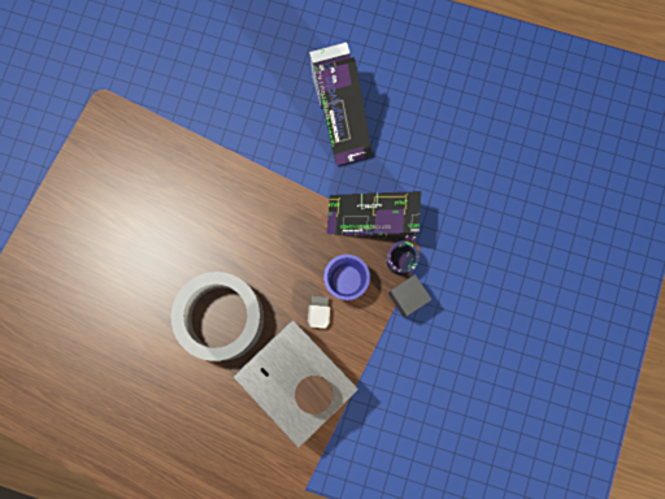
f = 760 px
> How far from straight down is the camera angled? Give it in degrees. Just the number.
9
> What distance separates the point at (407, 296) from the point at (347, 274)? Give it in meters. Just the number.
0.09
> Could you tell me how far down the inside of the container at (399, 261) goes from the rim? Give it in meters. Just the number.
0.03
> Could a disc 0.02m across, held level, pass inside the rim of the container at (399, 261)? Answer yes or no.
yes
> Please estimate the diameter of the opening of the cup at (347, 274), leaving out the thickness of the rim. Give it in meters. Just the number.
0.05
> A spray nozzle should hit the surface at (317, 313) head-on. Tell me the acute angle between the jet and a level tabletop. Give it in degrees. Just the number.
88
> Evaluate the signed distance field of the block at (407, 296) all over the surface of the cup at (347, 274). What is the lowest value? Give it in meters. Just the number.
0.03
